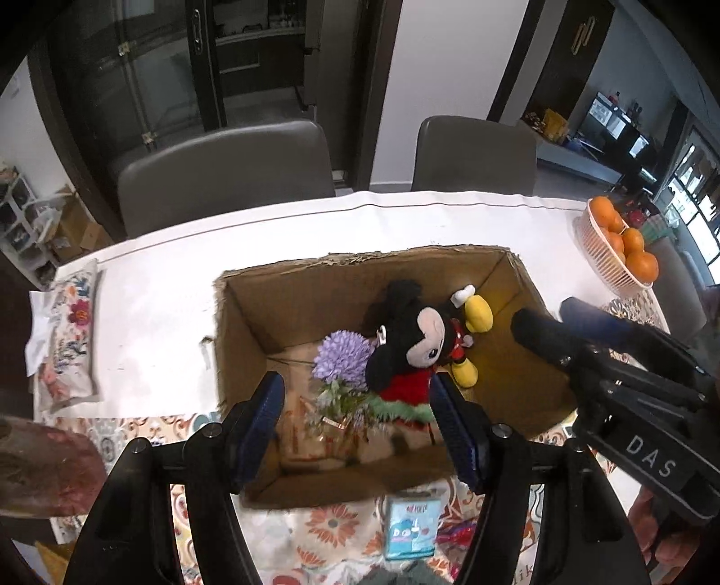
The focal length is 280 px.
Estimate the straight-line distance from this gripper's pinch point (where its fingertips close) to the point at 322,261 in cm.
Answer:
8.3

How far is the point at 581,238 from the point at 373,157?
42.55 inches

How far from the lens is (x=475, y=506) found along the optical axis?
234mm

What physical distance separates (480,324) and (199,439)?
0.242m

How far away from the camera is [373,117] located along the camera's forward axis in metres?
1.045

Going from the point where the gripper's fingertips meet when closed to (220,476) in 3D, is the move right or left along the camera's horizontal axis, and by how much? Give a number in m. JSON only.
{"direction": "left", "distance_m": 0.038}

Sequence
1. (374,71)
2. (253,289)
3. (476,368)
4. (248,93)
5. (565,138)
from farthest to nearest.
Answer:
(248,93) → (565,138) → (374,71) → (476,368) → (253,289)

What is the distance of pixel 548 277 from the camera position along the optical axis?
0.403m

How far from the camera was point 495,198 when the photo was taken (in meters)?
0.481

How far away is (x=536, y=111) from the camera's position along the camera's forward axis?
1691 millimetres

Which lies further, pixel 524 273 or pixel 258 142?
pixel 258 142

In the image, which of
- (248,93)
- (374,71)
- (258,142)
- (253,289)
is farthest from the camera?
(248,93)

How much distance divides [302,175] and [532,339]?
1.328ft

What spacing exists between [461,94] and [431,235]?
44.31 inches

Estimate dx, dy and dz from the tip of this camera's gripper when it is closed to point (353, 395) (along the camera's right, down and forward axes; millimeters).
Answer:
(-2, 38, 88)

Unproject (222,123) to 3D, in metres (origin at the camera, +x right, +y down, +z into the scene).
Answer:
(-0.619, -0.843, 0.959)

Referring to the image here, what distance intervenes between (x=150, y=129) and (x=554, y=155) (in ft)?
9.742

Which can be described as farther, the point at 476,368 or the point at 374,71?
the point at 374,71

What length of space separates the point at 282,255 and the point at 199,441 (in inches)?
12.57

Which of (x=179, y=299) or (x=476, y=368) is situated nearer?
(x=476, y=368)

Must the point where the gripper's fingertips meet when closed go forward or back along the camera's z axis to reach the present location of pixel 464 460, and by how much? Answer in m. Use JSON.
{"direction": "back", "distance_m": 0.057}

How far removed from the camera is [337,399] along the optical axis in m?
0.213

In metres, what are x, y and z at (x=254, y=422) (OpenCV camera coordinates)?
(-0.035, 0.040, 0.085)

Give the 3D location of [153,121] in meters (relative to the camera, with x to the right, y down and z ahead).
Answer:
(-1.819, -1.651, 1.538)

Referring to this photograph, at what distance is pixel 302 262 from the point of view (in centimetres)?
17.7

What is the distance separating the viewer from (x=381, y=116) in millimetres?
1050

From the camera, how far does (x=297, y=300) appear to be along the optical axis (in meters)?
0.209
